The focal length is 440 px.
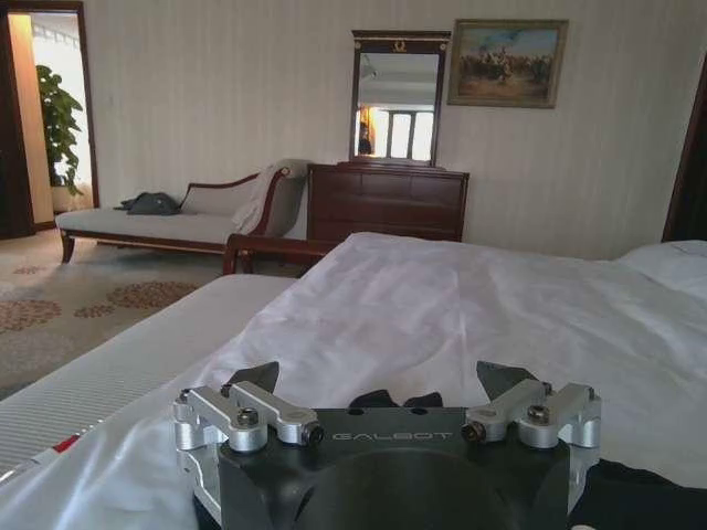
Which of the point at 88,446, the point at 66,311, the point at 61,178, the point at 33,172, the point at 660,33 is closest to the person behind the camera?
the point at 88,446

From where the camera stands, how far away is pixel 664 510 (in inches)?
12.58

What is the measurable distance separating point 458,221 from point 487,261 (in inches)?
68.98

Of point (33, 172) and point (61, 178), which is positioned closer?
point (33, 172)

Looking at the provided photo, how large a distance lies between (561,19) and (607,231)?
1.58 m

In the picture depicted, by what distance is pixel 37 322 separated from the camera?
7.302ft

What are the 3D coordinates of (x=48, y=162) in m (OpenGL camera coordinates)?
(-3.276, 1.150, -4.593)

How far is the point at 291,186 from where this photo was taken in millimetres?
3122

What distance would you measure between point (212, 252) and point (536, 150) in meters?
2.53

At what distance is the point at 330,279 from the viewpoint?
1.11 metres

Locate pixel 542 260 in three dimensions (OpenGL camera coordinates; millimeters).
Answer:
(636, 36, -1472)

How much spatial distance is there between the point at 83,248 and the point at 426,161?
9.960 feet

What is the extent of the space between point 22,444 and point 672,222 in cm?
374.6

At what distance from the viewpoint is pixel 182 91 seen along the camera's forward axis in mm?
3600

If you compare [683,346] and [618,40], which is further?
[618,40]

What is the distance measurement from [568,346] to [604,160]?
9.953 ft

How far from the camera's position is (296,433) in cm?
13.4

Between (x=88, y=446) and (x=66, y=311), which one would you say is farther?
(x=66, y=311)

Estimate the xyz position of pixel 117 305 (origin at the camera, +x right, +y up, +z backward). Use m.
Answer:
(-1.397, -0.204, -2.540)

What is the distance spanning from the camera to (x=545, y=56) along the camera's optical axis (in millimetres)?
3127

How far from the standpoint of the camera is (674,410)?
582 mm

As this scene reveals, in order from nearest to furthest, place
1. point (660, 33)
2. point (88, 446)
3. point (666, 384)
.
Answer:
point (88, 446) → point (666, 384) → point (660, 33)

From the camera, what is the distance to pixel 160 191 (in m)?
3.83
